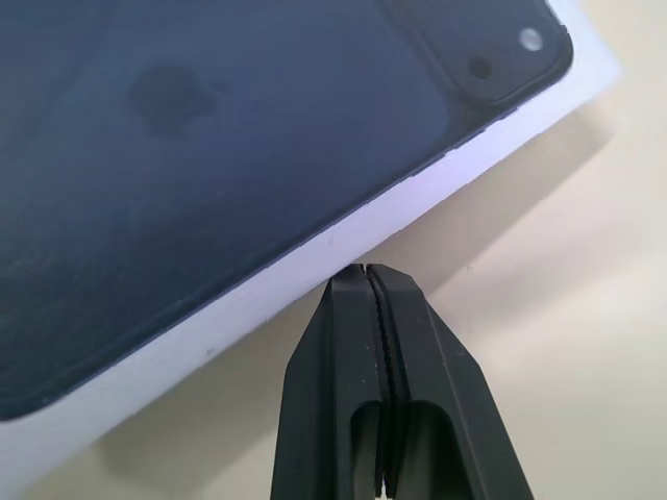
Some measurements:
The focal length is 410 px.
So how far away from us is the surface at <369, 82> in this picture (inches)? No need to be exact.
Close to 4 in.
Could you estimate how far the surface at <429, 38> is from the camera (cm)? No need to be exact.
It's about 10 cm away.
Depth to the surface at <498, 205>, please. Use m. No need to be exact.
That's 0.12 m.
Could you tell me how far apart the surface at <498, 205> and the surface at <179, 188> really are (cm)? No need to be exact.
It comes to 9 cm.
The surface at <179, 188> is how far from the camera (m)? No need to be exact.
Roughly 0.08 m from the viewpoint.
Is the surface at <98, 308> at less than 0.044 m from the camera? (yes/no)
No
